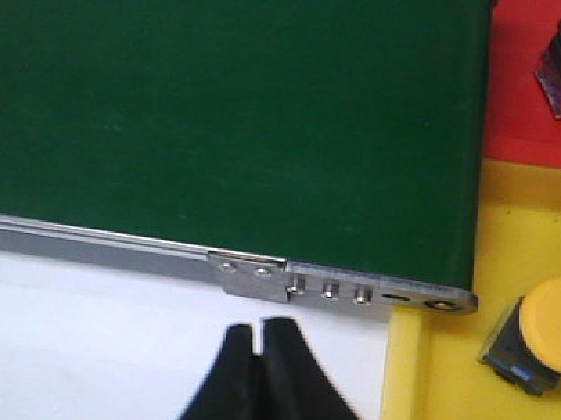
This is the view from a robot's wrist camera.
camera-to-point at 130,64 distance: 33 cm
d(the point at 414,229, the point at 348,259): 3 cm
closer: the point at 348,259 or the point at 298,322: the point at 348,259
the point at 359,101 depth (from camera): 32 cm
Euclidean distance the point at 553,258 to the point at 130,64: 23 cm
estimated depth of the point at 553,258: 35 cm
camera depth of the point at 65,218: 30 cm
